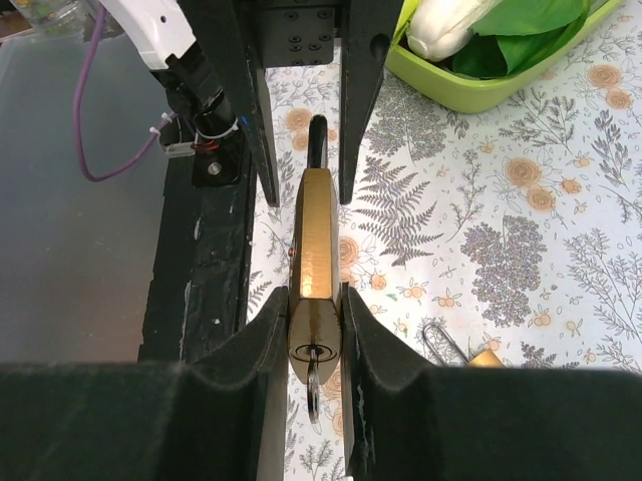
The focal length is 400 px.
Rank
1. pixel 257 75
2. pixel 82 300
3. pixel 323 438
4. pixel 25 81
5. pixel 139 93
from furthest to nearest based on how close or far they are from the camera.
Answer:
1. pixel 25 81
2. pixel 139 93
3. pixel 82 300
4. pixel 323 438
5. pixel 257 75

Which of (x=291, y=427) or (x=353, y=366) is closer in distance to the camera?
(x=353, y=366)

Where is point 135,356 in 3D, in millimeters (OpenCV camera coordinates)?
(-221, 133, 466)

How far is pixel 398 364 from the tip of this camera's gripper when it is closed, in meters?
0.074

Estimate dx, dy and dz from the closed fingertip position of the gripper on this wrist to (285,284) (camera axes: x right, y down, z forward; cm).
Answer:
(-4.1, 2.7, 31.8)

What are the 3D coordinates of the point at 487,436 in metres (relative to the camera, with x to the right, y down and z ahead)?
(0.014, 0.016, 0.032)

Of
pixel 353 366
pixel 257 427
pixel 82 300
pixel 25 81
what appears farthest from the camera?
pixel 25 81

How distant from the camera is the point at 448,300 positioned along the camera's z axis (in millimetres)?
428

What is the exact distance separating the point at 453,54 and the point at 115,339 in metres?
0.537

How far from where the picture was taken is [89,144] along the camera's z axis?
61.9 cm

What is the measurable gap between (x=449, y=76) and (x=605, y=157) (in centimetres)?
20.9

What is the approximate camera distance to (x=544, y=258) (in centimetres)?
42.8

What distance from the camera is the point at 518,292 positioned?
0.419 m

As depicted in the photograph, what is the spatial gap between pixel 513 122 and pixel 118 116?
1.934 ft

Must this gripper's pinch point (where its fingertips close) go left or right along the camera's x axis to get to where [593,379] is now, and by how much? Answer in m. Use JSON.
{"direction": "right", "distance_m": 0.025}

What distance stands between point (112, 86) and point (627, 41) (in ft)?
2.538

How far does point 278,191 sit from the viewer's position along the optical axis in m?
0.205

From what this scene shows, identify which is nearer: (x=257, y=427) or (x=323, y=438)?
(x=257, y=427)

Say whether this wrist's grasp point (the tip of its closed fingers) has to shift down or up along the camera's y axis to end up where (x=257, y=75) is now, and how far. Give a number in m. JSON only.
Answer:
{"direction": "up", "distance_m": 0.093}

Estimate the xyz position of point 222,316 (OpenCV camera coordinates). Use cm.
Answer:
(-11.8, 8.5, 46.8)

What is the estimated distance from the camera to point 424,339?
416mm

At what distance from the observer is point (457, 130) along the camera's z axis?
508 millimetres

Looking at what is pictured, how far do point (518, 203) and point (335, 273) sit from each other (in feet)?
1.366

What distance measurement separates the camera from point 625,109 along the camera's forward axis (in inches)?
18.90

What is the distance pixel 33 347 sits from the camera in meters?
0.496

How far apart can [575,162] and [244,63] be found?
453 mm

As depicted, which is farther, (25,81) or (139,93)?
(25,81)
